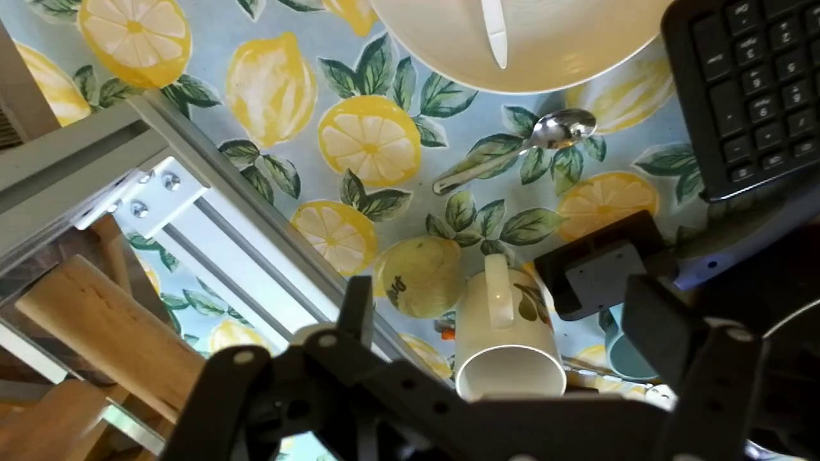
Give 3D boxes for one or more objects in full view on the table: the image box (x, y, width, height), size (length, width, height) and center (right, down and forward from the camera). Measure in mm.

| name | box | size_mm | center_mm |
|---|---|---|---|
| metal spoon | [432, 109, 165, 86] | [125, 25, 24] | [72, -56, 348] |

